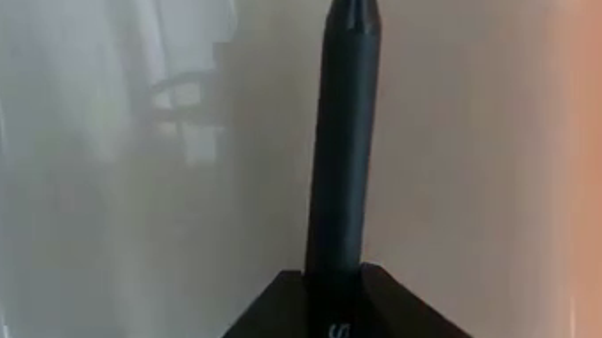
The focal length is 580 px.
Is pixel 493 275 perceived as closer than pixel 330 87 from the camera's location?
No

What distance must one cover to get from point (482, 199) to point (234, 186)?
0.159 ft

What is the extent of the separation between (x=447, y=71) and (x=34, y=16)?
3.06 inches

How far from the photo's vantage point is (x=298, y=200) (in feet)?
0.36

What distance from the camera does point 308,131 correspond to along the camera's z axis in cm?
11.0

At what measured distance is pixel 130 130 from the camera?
4.24 inches

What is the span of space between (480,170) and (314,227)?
3.7 centimetres

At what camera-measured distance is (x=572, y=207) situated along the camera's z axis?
0.12 metres

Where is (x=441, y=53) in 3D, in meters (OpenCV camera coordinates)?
(0.026, -0.022, 0.110)

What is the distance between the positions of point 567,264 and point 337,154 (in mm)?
56

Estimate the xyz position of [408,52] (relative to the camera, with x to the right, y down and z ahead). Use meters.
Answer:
(0.020, -0.022, 0.110)

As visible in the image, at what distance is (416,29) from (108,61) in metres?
0.06

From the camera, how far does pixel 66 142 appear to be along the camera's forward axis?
10.7cm

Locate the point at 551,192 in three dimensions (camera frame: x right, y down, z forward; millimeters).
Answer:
(49, 5, 115)

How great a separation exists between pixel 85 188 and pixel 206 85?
31 millimetres

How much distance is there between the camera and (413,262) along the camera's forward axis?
115 mm

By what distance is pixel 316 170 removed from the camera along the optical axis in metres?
0.10

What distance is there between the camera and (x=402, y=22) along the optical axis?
109 mm

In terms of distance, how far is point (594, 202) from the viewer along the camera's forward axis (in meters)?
0.12
